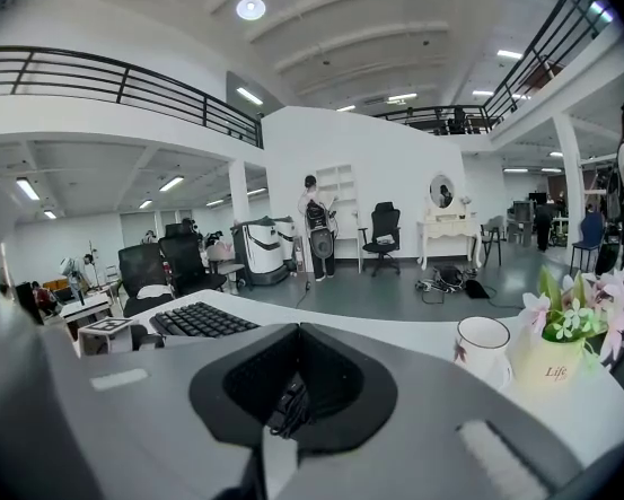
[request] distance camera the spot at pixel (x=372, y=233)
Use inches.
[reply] about 113.1 in
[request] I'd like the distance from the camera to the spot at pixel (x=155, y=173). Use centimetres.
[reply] about 252.4 cm
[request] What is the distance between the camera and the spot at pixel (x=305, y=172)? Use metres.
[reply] about 3.174 m
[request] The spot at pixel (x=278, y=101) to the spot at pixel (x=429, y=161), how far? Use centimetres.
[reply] about 464.1 cm
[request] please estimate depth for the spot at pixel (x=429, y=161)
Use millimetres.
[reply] about 2359 mm
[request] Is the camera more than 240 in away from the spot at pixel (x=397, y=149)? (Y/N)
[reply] N
